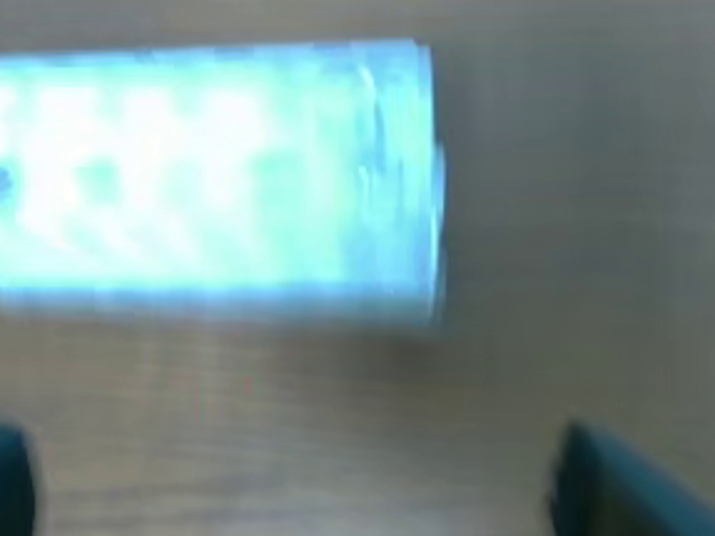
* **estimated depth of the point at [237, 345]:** 313 millimetres
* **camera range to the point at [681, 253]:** 308 millimetres
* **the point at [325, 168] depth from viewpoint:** 233 millimetres
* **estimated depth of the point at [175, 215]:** 245 millimetres
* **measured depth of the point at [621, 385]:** 295 millimetres
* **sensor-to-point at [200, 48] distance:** 359 millimetres
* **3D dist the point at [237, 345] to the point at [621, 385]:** 139 millimetres
